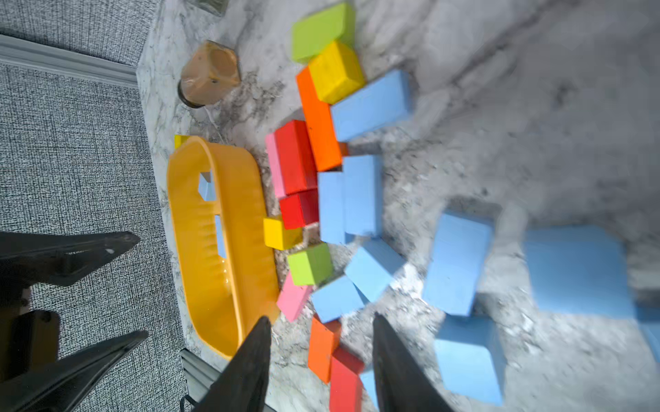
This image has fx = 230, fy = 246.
Question: If the yellow cube seen at (335, 70) is tapped gently on its right side as the camera sees it, so it shifts a bit, are the blue brick seen at (468, 346) and the yellow cube seen at (335, 70) further apart or closer together afterwards?
A) further apart B) closer together
Answer: A) further apart

Question: Does nudging the yellow cube seen at (335, 70) on its left side, as the camera sees it, move it closer or farther, relative to the blue brick seen at (468, 346)?
A) closer B) farther
Answer: A) closer

Question: If a tag for the gripper must sit beside it facing away from the blue block seen at (379, 105), should it go on the gripper's right or left side?
A) left B) right
Answer: A) left

